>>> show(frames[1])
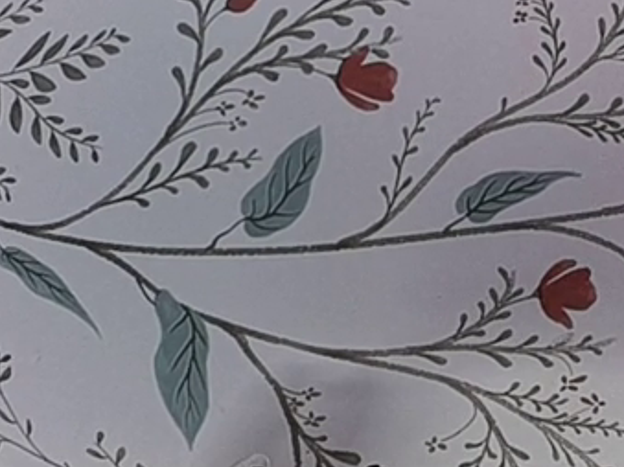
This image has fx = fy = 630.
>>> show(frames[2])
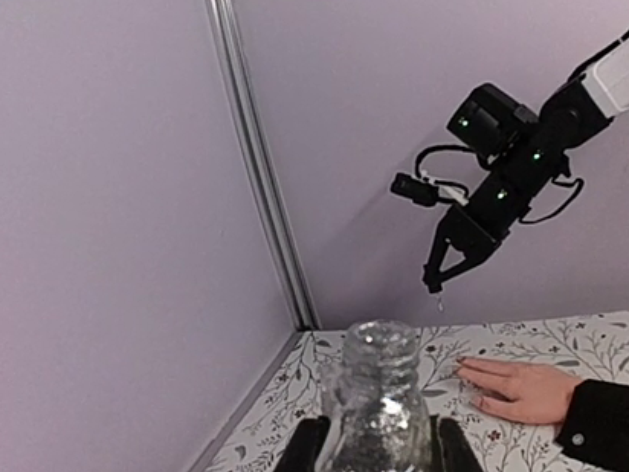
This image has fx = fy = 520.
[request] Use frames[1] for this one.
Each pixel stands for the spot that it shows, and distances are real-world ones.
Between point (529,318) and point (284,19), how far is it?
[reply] About 10.1 cm.
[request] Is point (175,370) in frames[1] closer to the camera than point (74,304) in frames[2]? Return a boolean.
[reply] True
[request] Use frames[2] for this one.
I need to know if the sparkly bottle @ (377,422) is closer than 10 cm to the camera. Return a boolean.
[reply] True
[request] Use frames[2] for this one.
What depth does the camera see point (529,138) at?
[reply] About 49.7 cm.
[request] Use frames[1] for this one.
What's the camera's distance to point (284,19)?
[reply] About 16.3 cm.
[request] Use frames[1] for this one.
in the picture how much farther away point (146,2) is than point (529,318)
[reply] About 2.3 cm.
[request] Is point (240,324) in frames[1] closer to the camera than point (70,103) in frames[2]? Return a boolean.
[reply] True
